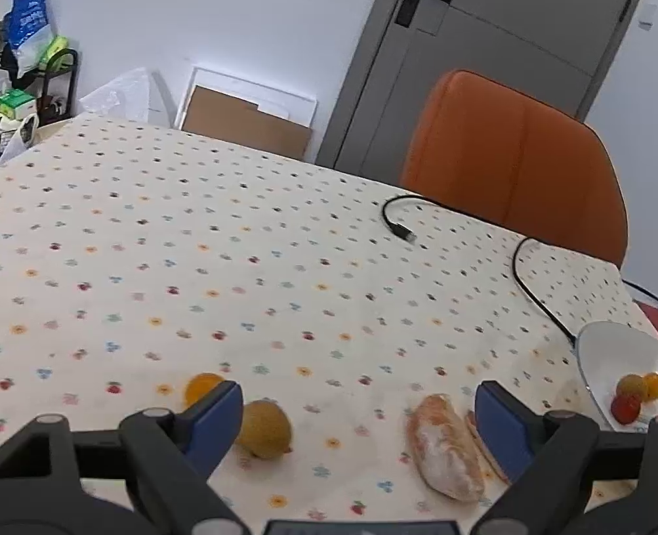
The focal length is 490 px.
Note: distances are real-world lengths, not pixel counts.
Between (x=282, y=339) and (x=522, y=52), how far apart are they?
1665 mm

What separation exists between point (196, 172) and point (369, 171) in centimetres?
142.1

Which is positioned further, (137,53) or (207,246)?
(137,53)

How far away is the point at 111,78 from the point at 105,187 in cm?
156.4

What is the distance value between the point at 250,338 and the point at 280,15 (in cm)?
155.6

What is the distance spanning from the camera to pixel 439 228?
51.6 centimetres

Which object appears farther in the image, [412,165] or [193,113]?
[193,113]

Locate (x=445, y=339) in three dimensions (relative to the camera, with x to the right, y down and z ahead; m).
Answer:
(0.084, 0.052, 0.345)

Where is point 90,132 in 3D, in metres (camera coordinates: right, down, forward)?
(-0.250, -0.139, 0.451)

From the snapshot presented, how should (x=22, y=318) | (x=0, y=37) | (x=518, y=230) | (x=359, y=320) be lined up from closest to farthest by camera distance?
(x=22, y=318), (x=359, y=320), (x=518, y=230), (x=0, y=37)

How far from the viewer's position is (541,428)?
0.102 m

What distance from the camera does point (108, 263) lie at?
0.299 metres

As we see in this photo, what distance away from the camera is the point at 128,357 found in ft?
0.799

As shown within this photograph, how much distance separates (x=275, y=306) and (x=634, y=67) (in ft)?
5.564

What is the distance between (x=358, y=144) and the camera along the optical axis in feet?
5.787

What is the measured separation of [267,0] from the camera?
150.7cm

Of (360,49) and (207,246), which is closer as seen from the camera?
(207,246)

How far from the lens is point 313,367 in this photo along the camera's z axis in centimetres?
28.4

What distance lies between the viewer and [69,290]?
0.267 m

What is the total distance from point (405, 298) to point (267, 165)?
225 mm

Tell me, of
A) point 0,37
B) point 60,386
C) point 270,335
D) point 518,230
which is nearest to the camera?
point 60,386

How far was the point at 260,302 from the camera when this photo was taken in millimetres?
320

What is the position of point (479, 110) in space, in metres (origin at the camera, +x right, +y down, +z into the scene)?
(0.213, -0.226, 0.653)
